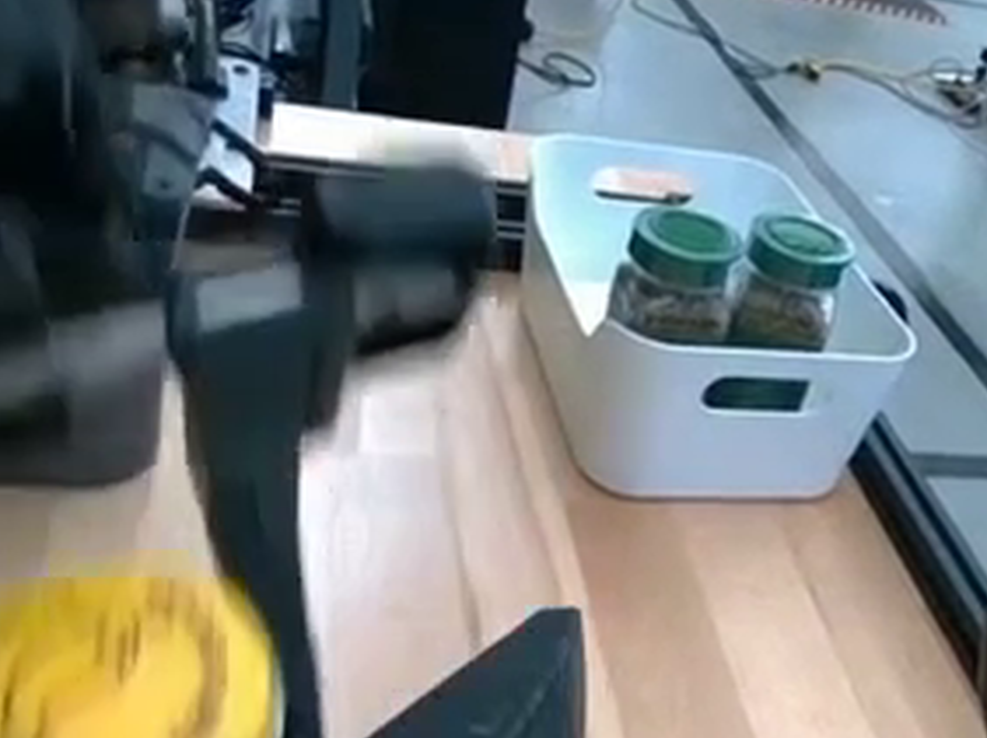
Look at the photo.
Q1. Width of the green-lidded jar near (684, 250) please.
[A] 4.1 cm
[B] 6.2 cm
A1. A

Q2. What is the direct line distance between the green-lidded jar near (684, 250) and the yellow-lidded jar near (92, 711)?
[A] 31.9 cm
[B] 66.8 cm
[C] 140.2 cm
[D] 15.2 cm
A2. A

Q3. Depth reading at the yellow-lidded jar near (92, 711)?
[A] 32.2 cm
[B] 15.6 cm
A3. B

